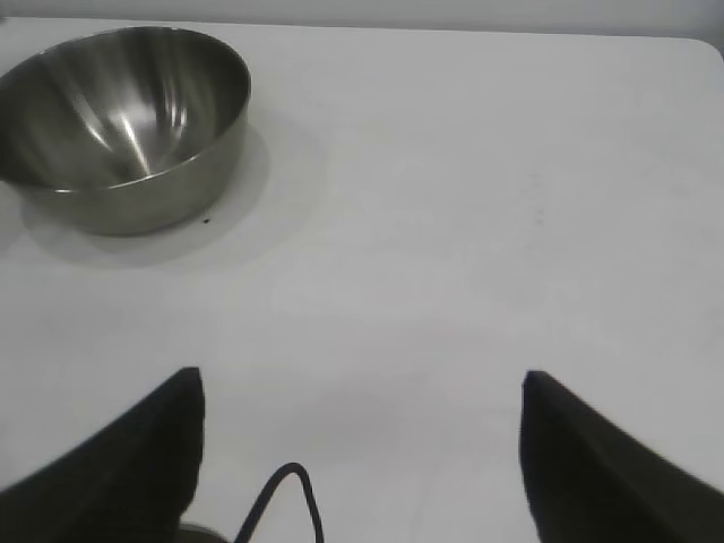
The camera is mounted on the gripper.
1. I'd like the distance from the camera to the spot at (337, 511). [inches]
About 12in from the camera.
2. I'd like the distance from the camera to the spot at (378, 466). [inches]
About 13in from the camera.
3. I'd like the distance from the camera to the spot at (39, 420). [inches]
About 14in from the camera.
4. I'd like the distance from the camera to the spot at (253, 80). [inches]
About 24in from the camera.
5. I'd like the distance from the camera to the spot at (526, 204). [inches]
About 18in from the camera.
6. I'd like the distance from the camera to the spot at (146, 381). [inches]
About 14in from the camera.
